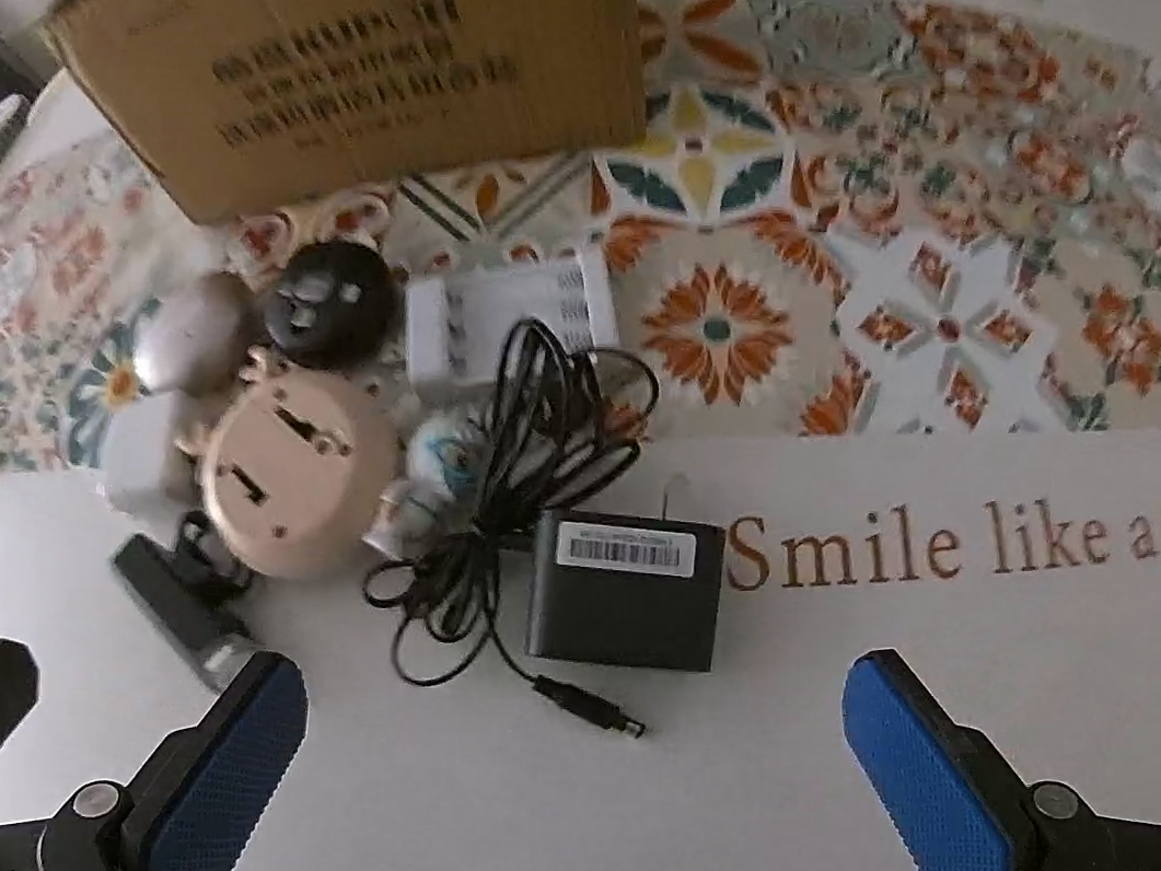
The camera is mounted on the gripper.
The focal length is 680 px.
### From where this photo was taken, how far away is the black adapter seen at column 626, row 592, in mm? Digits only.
178

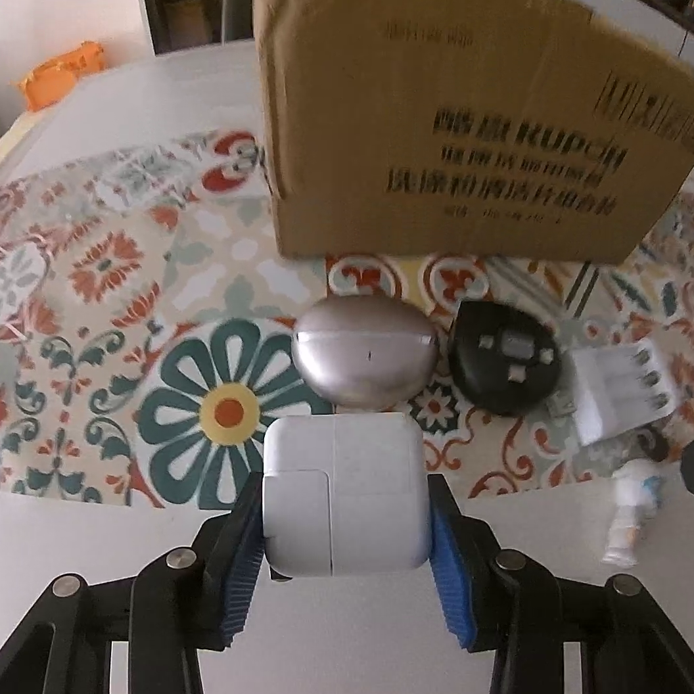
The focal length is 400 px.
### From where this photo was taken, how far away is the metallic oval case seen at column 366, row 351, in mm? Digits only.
157

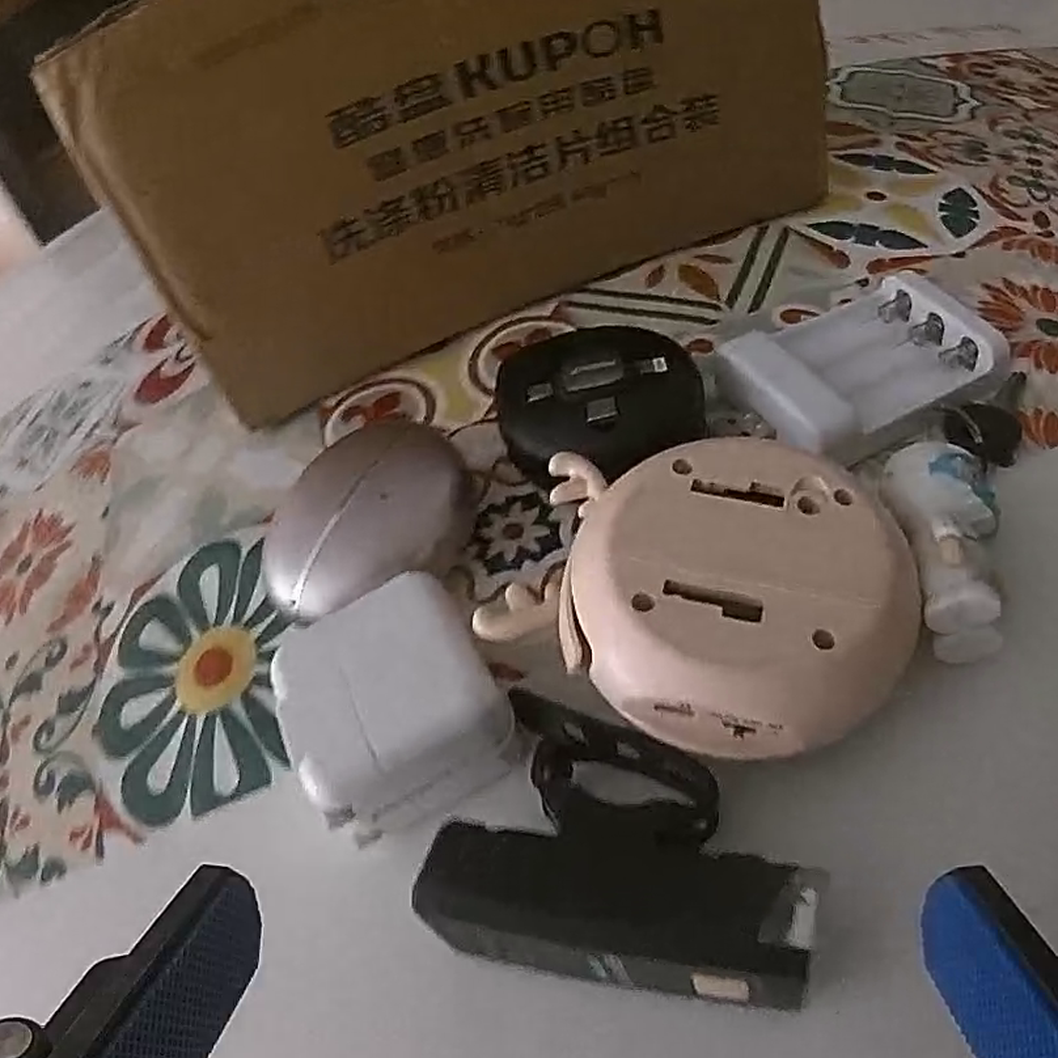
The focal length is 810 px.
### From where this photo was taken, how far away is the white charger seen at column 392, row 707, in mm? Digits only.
154

